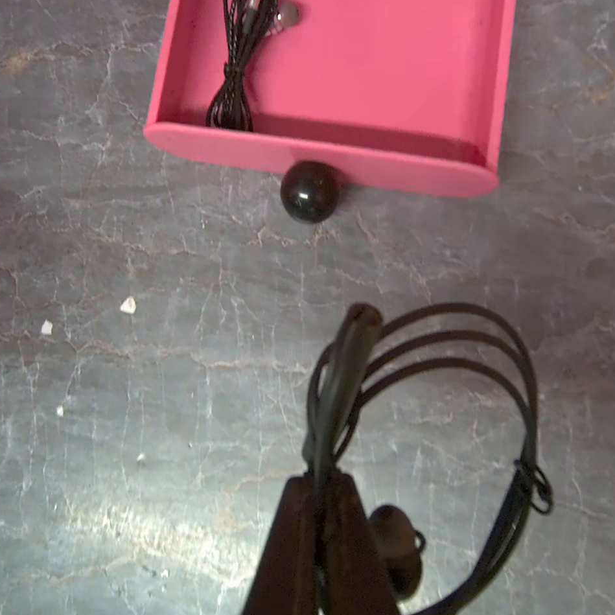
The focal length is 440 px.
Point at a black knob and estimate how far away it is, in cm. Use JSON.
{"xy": [312, 184], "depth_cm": 21.2}
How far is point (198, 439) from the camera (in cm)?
23.0
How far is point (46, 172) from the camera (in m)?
0.27
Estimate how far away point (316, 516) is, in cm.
8.2
